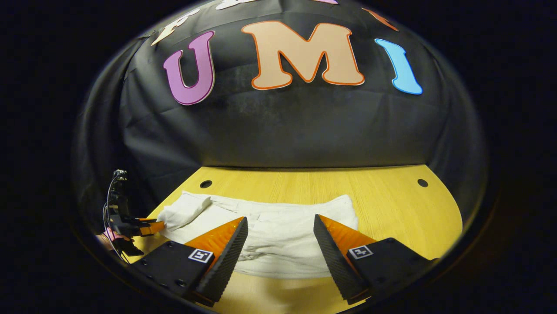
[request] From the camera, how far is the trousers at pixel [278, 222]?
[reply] 293 mm.
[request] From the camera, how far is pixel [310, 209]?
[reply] 313 mm.
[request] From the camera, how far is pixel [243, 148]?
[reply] 544 mm.
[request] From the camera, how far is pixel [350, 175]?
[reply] 474 mm.
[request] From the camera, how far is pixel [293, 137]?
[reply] 480 mm.
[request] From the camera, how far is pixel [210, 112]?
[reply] 449 mm.
